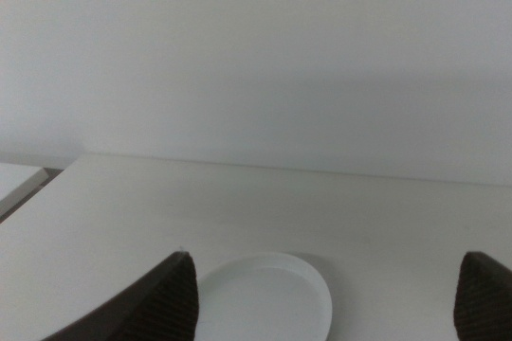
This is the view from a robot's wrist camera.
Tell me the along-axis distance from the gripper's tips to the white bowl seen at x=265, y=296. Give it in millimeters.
332 mm in the pointing direction.
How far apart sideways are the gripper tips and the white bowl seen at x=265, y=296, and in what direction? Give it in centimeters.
Looks like 5.4 cm to the left.
